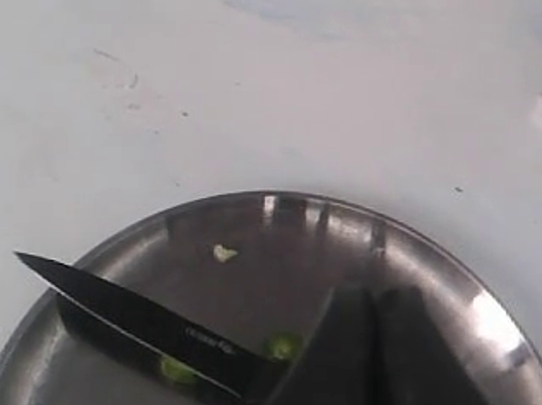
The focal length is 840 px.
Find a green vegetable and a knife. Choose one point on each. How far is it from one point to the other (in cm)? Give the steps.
Green vegetable: at (282, 347), depth ≈ 38.2 cm
Knife: at (134, 322), depth ≈ 37.2 cm
Offset across the image ≈ 6.6 cm
Depth offset = 38.2 − 37.2 = 1.0 cm
Straight-line distance = √(offset across the image² + depth offset²) = √(6.6² + 1.0²) = 6.7 cm
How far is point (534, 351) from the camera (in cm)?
41.1
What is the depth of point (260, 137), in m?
0.49
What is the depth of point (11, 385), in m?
0.34
